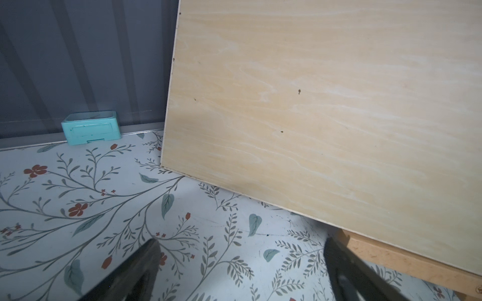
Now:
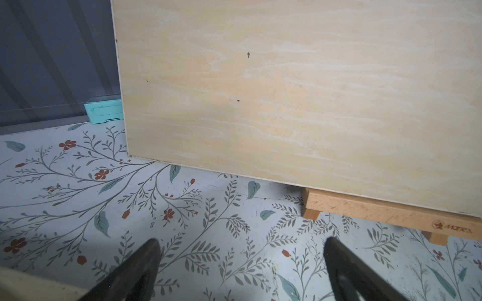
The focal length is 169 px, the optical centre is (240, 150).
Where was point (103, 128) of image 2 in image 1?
[83, 150]
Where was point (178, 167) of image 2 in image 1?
[172, 199]
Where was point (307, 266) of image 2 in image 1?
out of view
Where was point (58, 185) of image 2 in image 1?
[18, 226]
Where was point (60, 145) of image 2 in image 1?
[26, 171]
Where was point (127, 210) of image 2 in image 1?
[108, 257]
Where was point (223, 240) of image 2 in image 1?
[224, 291]
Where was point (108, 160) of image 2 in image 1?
[87, 191]
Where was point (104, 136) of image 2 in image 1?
[84, 160]
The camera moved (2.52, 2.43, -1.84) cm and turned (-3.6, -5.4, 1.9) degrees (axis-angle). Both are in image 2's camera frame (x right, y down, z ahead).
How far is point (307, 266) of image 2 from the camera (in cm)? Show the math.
Same point in image 1: out of view, so can't triangulate
Depth ≈ 20.0 cm
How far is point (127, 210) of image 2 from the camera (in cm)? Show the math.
Same point in image 1: (108, 257)
Lens distortion: small, but non-square pixels can throw off triangulation
Depth ≈ 20.2 cm
